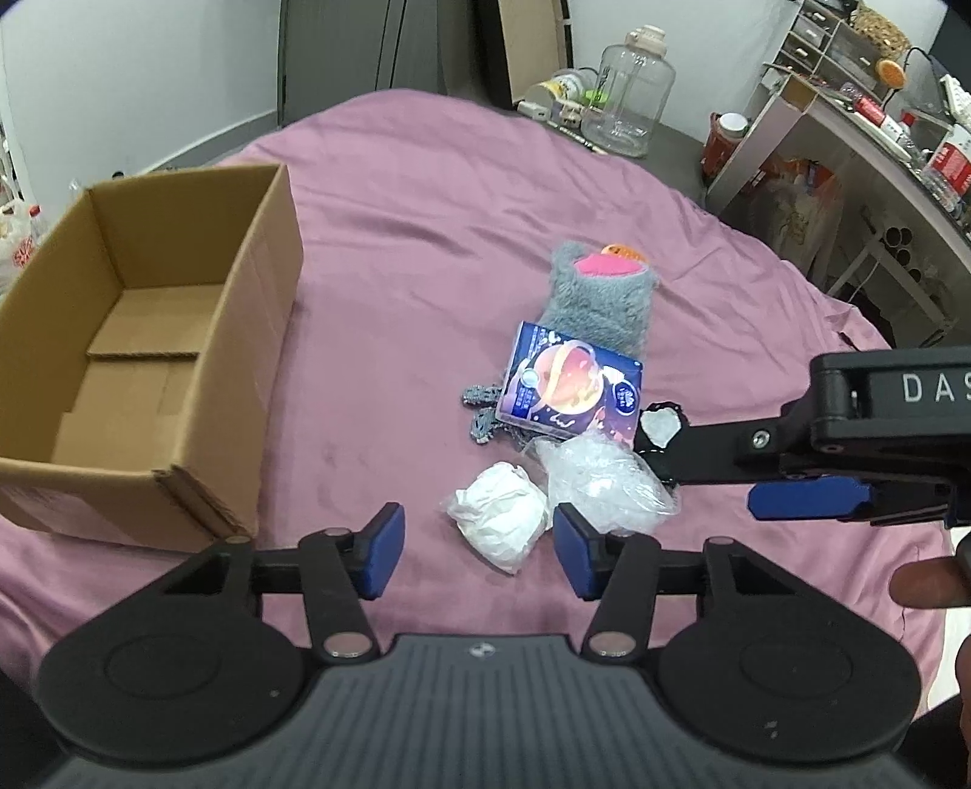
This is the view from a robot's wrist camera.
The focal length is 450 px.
* **the open cardboard box depth estimate:** 0.235 m
* **true width of the white wad:** 0.041 m
* **deeper object, the pink sheet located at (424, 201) vs the white wad:** The pink sheet
